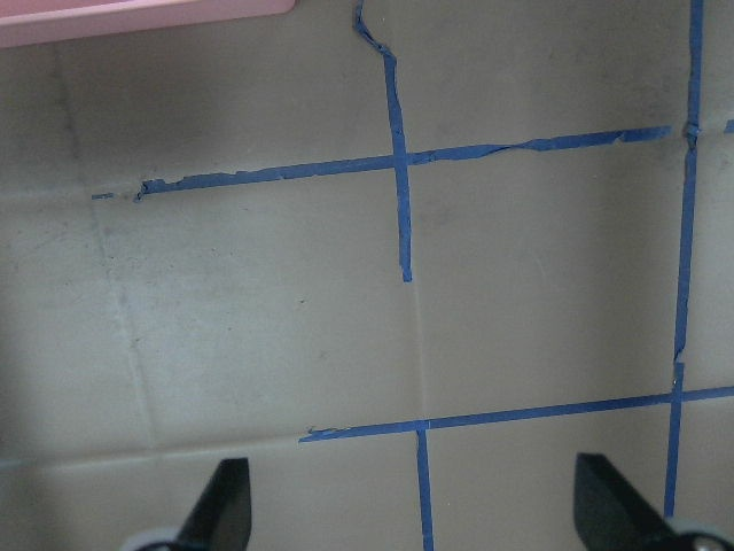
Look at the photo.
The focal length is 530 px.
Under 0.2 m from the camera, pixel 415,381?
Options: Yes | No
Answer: No
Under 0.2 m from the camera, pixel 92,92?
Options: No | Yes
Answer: No
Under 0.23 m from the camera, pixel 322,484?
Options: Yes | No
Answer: No
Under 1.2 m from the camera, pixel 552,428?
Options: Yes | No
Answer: Yes
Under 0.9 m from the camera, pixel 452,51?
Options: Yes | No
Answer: Yes
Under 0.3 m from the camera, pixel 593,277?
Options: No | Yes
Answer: No
